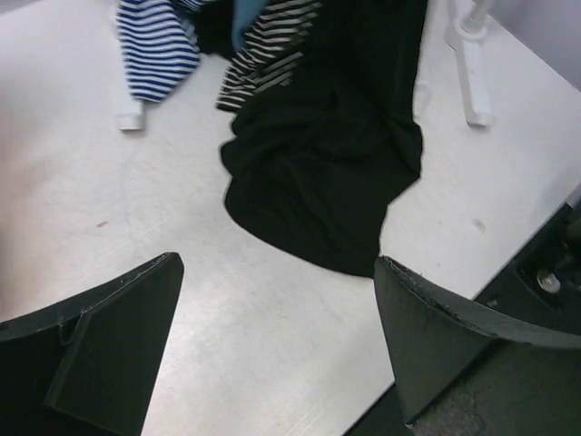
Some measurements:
Which is closer to where the photo was taken from, the spot at pixel (172, 268) or the spot at pixel (234, 417)?
I'd say the spot at pixel (172, 268).
What's the straight distance from the spot at pixel (320, 312) over to the spot at pixel (445, 339)? Answer in inches. No need to be exact.
Around 13 in.
Can you measure the spot at pixel (172, 268) to the spot at pixel (329, 352)? Answer in inches. No need to be exact.
I get 12 in.
How far is the spot at pixel (329, 352) from me, looking through this camera? Answer in inches. No need to be exact.
I'd say 15 in.
The spot at pixel (152, 256) is how far from the camera? Answer in inches. No need to be exact.
Close to 16 in.
Which object has the greater depth, the spot at pixel (445, 339) or the spot at pixel (320, 312)?
The spot at pixel (320, 312), it's more distant.
How far from the camera would you say the spot at pixel (565, 272) is? Answer in inches. No need to be exact.
18 in, roughly.
